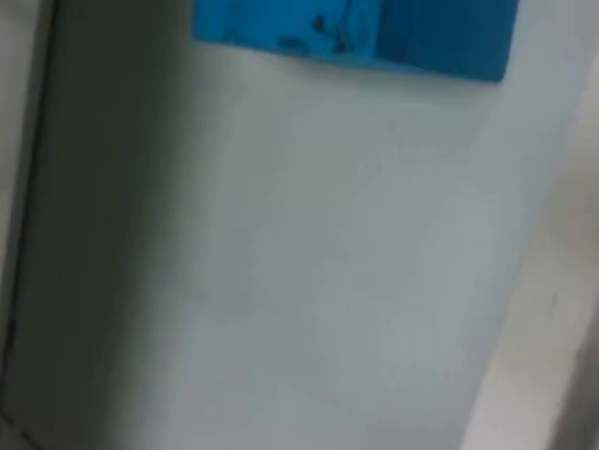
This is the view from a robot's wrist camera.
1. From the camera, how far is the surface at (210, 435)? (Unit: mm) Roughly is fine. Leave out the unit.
272
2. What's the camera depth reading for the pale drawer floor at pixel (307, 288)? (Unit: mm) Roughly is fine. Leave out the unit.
237
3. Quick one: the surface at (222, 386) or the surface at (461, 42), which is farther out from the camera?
surface at (222, 386)
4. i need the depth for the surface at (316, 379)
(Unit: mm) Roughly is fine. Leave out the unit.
235
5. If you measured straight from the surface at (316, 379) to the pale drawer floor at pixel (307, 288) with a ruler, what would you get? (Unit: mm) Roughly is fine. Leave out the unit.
26
